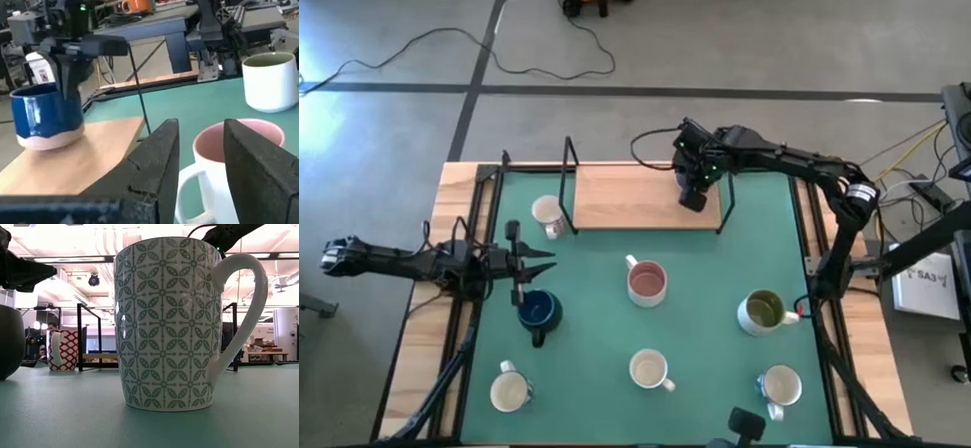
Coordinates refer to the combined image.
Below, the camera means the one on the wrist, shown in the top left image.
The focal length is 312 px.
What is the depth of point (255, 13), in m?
1.419
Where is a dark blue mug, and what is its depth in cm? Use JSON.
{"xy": [47, 113], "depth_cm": 48.5}
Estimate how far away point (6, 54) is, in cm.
457.2
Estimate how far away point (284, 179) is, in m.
0.065
